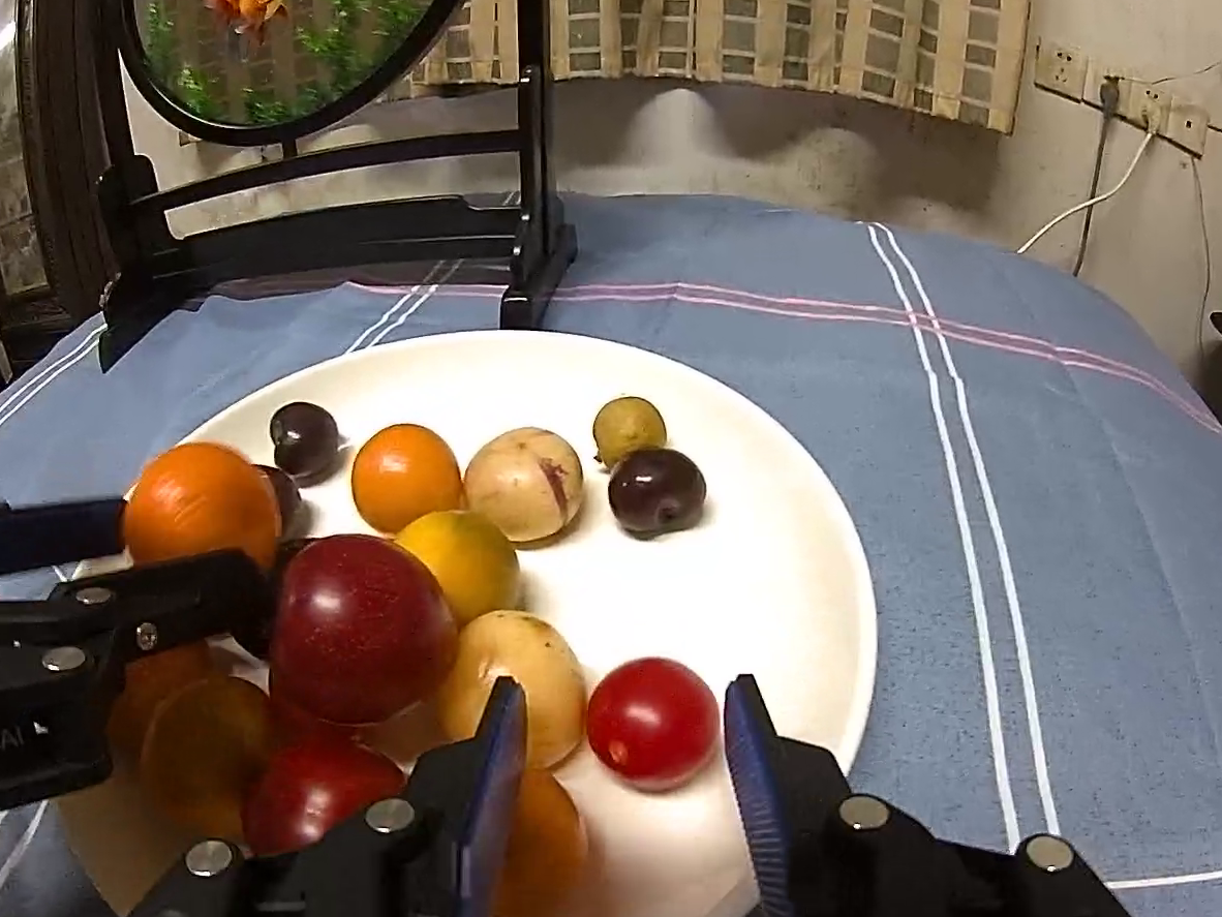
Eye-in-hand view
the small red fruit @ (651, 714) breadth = 3.0 cm
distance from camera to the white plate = 18.1 cm
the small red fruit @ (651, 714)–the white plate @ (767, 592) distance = 6.2 cm
